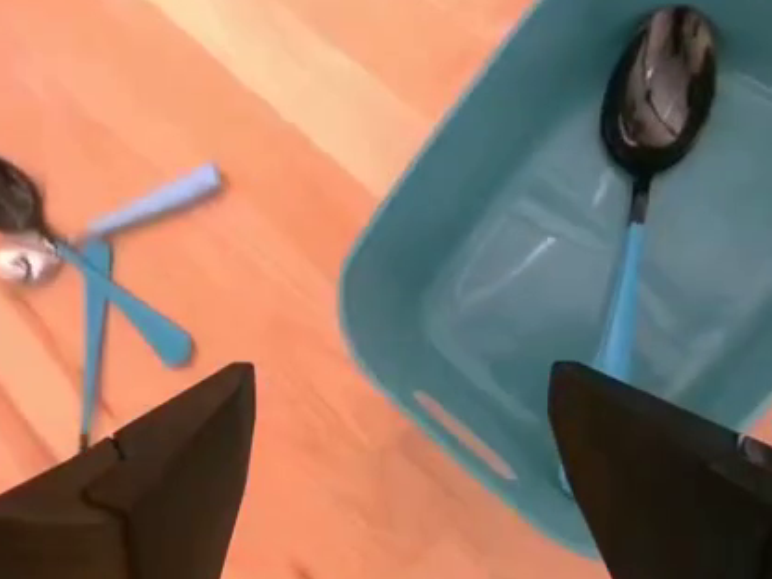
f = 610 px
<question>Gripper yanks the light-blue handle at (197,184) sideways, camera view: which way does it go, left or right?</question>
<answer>right</answer>
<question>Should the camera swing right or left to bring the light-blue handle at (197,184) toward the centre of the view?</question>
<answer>left</answer>
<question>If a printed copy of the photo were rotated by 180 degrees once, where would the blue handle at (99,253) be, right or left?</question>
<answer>right</answer>
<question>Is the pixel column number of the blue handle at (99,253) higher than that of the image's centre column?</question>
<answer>no</answer>
